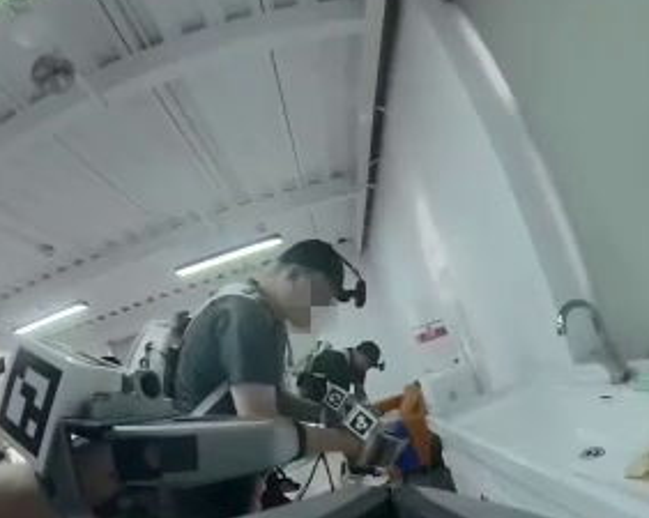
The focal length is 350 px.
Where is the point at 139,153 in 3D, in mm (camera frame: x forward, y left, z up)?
(2555, 1393, 807)

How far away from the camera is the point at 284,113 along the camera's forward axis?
2.654 metres

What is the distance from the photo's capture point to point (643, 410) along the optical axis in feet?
1.636

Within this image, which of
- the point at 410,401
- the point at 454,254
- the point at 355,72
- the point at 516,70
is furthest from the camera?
the point at 410,401

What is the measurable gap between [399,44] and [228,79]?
1.076m

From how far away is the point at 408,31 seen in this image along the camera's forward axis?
5.679ft

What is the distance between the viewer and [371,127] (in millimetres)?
2720

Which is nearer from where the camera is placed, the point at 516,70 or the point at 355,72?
the point at 516,70

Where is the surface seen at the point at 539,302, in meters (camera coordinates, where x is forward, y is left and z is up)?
(1.122, -0.790, -0.146)

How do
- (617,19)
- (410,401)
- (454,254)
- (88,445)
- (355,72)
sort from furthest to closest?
(410,401) → (355,72) → (454,254) → (617,19) → (88,445)

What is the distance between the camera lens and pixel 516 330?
1.336 meters

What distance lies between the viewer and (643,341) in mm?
793

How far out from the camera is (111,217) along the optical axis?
3156 millimetres

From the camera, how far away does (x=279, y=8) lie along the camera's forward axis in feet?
5.882

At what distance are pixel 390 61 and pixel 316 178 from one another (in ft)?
5.315

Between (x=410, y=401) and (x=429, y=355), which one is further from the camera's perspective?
(x=410, y=401)

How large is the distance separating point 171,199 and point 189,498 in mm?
3417

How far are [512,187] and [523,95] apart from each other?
0.405 m

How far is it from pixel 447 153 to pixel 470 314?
904 millimetres

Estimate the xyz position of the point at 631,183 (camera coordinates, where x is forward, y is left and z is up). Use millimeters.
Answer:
(771, -865, 257)

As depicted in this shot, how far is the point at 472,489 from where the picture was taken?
854mm

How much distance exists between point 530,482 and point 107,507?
61.4 centimetres
